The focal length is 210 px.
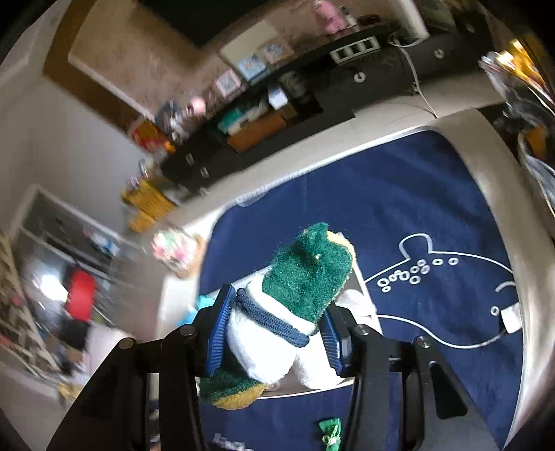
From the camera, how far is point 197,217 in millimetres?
1486

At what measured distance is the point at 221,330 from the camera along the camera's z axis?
8.8 cm

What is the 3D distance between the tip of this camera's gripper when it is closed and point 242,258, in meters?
0.28

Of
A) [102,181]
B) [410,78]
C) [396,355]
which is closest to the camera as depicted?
[396,355]

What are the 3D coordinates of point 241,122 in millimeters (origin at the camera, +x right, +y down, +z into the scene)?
(-170, -660, 1123)

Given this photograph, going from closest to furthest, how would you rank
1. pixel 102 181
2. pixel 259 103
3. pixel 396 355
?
pixel 396 355, pixel 259 103, pixel 102 181

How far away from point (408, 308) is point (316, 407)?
0.17m

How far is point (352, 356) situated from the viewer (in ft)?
0.23

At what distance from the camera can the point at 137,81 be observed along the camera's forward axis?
1.06 m

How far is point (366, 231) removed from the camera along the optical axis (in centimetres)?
27.7

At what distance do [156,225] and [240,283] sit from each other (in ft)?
6.92

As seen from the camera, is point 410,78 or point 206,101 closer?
point 410,78

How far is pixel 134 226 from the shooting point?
2269mm

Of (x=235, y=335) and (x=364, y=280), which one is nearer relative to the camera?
(x=235, y=335)

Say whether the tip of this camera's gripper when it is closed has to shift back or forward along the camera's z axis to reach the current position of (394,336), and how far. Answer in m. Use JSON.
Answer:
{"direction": "forward", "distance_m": 0.064}

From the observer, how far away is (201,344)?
7.2cm

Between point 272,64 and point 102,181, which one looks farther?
point 102,181

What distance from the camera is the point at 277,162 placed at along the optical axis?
1152mm

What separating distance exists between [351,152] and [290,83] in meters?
0.92

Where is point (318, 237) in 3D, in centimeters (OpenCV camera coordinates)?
(2.3, 0.1, 9.9)

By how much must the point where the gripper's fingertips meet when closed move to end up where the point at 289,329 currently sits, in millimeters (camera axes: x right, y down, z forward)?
(7, 6, -41)

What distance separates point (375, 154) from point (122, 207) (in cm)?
304.1

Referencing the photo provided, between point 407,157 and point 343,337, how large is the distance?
0.32 m

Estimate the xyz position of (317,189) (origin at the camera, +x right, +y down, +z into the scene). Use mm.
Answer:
(83, -80, 368)

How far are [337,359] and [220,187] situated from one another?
58.43 inches

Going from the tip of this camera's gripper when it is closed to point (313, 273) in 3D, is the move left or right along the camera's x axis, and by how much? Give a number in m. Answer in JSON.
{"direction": "right", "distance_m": 0.018}

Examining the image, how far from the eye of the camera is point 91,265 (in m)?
2.85
